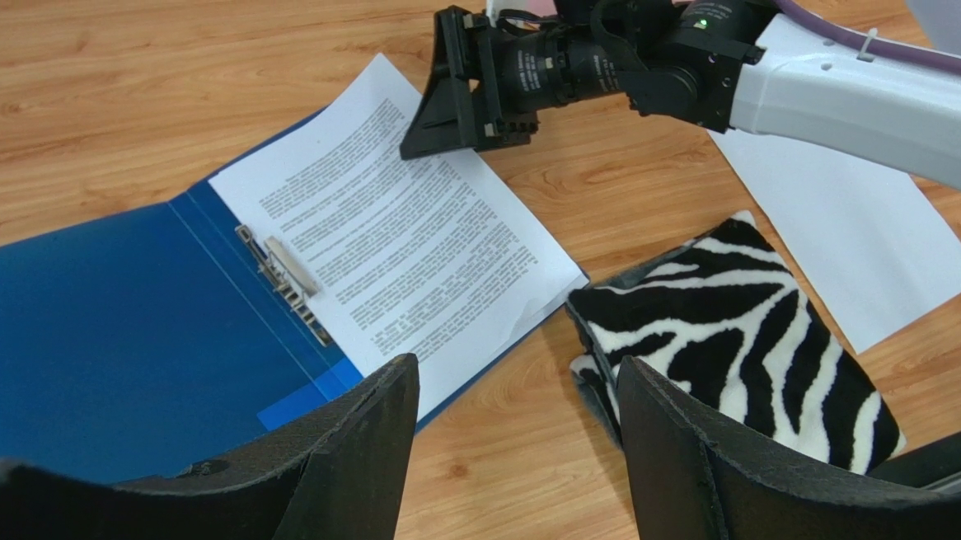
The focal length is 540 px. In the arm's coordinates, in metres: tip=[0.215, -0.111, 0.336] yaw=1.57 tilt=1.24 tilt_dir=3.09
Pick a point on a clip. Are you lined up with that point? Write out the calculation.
Clip: at (278, 280)
Going straight down, the gripper lands at: (466, 459)
Gap right in the picture: about -0.176 m
Gap up in the picture: about 0.151 m
Picture right, in the arm's axes = (cos(yaw), sin(yaw)) = (cos(1.57), sin(1.57)) = (0.001, 1.000)
Picture up, in the arm's axes = (-sin(yaw), cos(yaw)) = (-1.000, 0.001)
Move = gap right * picture right + gap up * picture up = -0.176 * (0.001, 1.000) + 0.151 * (-1.000, 0.001) = (-0.151, -0.176) m
Target = tip + move = (0.215, -0.111) + (-0.151, -0.176) = (0.064, -0.287) m
Distance to move = sqrt((-0.151)^2 + (-0.176)^2) = 0.232 m
Lined up (within 0.02 m)? 0.232 >= 0.02, so no
